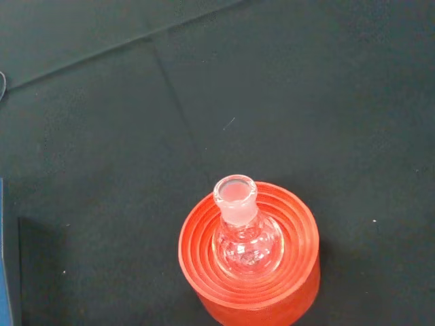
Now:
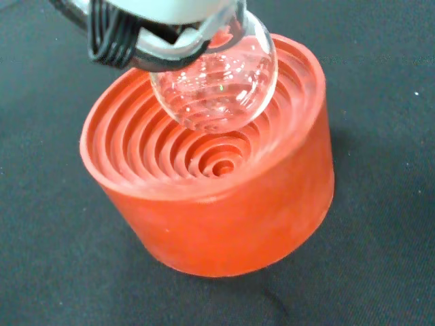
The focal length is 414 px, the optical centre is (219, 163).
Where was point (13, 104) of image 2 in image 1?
[97, 171]
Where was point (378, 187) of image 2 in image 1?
[345, 285]
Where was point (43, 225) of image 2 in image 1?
[137, 281]
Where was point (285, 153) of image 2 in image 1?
[295, 288]
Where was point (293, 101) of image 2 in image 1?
[300, 243]
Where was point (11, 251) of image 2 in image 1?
[119, 297]
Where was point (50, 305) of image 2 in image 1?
out of view
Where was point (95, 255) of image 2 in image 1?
[174, 308]
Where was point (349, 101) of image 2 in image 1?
[334, 215]
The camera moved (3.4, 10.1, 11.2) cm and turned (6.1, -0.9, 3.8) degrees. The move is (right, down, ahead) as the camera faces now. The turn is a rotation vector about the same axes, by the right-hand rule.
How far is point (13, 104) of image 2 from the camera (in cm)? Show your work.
Same point in image 1: (97, 171)
Lens distortion: small
Corrected for the turn = (97, 171) rotated by (-6.1, 0.9, -3.8) degrees = (105, 223)
Shift in y = 223 - 104 = 119 px
Pixels from centre = 223 - 163 = 60 px
Depth = (focal length * move down - pixels from centre * move ahead) / shift = (414 * 10.1 - 60 * 11.2) / 119 = (4181.4 - 672) / 119 = 3509.4 / 119 = 29.5 cm
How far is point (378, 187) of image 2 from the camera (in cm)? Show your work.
Same point in image 1: (345, 285)
Lens distortion: small
Corrected for the turn = (345, 285) rotated by (-6.1, 0.9, -3.8) degrees = (367, 326)
Shift in y = 326 - 187 = 139 px
Pixels from centre = 326 - 163 = 163 px
Depth = (focal length * move down - pixels from centre * move ahead) / shift = (414 * 10.1 - 163 * 11.2) / 139 = (4181.4 - 1825.6) / 139 = 2355.8 / 139 = 16.9 cm
